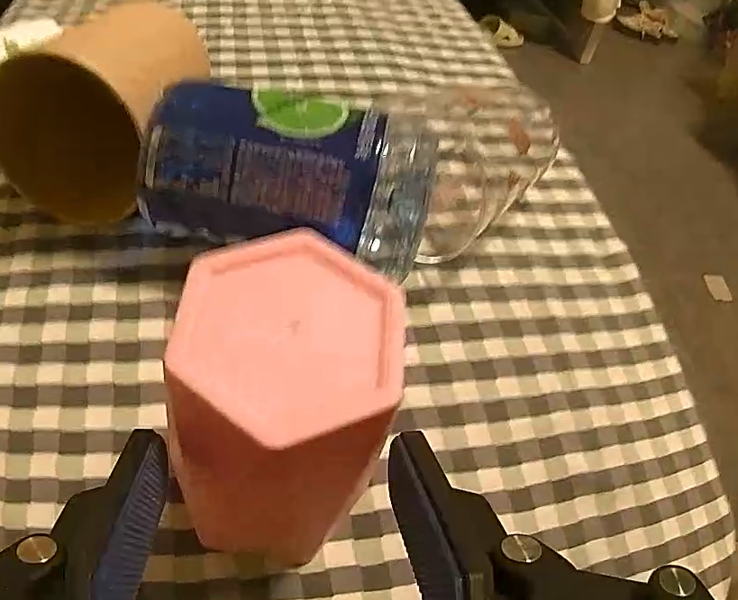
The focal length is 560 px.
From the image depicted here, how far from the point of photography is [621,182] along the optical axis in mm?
1249

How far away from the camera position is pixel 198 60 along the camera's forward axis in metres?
0.237

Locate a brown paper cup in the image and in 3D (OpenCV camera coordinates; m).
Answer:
(90, 120), at (-0.133, -0.089, 0.236)

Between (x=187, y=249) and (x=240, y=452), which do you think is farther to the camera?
(x=187, y=249)

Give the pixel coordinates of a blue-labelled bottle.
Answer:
(288, 169)

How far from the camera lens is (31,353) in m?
0.188

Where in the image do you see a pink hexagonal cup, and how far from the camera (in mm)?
(284, 386), 104 mm

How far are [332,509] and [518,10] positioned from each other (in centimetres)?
186.8

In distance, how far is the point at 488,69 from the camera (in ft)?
1.248

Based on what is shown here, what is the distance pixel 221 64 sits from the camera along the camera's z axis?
0.324 meters

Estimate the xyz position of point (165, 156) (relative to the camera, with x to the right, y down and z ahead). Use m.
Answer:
(-0.073, -0.053, 0.188)

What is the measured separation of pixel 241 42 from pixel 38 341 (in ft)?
0.825

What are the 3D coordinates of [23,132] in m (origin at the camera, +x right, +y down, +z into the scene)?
(-0.155, -0.079, 0.211)

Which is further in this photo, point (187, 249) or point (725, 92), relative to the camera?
point (725, 92)

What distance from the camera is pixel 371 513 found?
0.602 feet

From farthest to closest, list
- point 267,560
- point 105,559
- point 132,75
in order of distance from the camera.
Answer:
1. point 132,75
2. point 267,560
3. point 105,559

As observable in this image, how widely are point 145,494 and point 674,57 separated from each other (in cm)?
254.6

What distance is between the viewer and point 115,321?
205 mm

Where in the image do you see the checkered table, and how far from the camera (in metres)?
(9, 372), 0.180 metres

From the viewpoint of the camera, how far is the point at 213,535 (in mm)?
152

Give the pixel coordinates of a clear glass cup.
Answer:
(487, 165)

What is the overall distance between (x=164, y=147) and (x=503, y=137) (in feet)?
0.462
